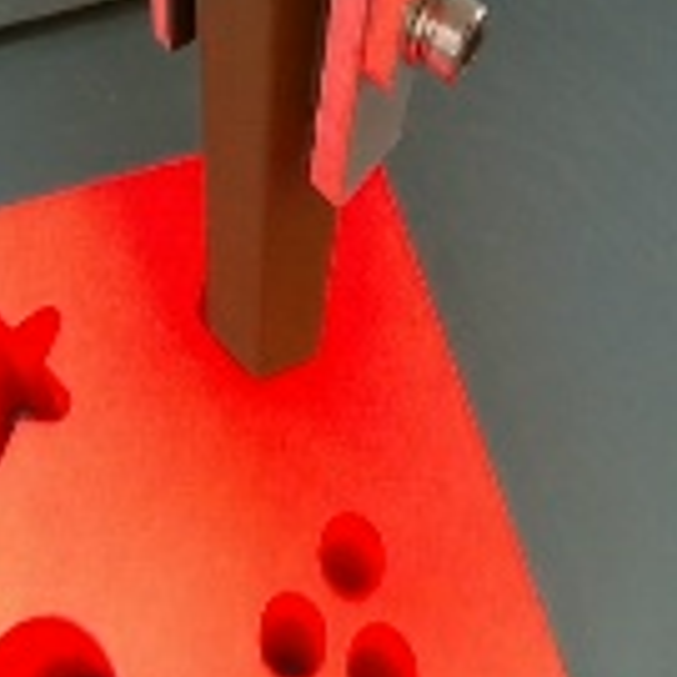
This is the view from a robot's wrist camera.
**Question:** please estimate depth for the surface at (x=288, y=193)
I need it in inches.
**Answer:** 6.0 in

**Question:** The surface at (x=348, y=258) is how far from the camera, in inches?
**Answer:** 8.6 in

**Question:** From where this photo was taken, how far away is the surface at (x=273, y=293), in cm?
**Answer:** 17.3 cm

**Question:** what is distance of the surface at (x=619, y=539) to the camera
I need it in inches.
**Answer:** 9.8 in

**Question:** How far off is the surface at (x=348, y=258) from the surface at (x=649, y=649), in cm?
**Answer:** 11.6 cm

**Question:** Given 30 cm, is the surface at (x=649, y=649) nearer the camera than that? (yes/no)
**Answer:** yes

